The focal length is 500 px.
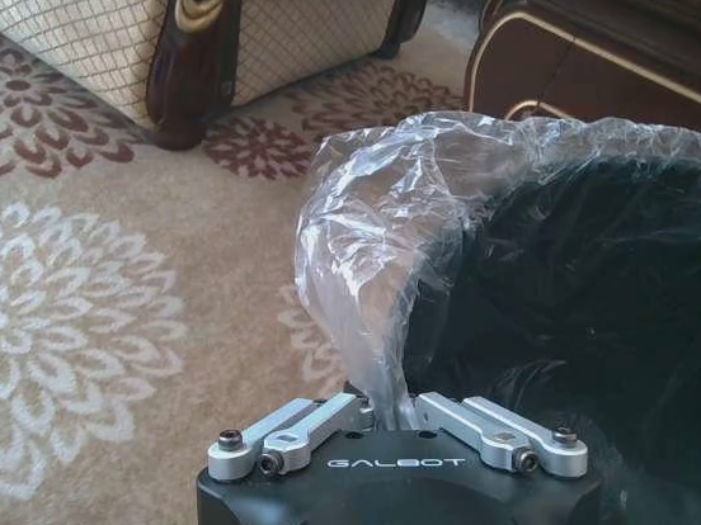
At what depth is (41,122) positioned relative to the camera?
0.93 m

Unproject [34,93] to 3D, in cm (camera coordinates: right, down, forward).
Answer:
(-61.5, -33.0, 98.1)

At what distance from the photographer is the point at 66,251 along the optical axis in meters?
0.73

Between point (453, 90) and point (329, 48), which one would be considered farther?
point (453, 90)

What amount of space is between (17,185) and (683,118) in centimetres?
97.3

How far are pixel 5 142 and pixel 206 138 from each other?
342mm

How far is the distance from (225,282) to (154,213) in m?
0.19

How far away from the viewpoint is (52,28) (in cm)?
86.9

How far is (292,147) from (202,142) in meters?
0.19

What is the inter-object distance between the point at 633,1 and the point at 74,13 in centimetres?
83.2

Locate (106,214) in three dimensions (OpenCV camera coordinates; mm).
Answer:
(-390, -76, 803)

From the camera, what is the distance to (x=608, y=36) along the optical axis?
2.103ft

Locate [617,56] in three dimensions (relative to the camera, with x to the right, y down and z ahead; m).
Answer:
(0.345, -0.267, 0.647)

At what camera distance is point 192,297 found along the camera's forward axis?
730 mm

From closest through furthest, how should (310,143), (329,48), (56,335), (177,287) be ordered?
(56,335) < (177,287) < (310,143) < (329,48)

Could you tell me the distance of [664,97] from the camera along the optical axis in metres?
0.64

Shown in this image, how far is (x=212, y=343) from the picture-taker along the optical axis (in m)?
0.68

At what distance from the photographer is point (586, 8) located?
638 mm

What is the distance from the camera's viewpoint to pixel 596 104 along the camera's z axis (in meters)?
0.69

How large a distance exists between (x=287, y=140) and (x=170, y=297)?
19.84 inches

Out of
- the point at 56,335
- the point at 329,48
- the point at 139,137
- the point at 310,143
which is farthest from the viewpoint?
the point at 329,48

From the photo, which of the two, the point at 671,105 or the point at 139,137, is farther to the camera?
the point at 139,137

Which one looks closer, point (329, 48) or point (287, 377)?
point (287, 377)
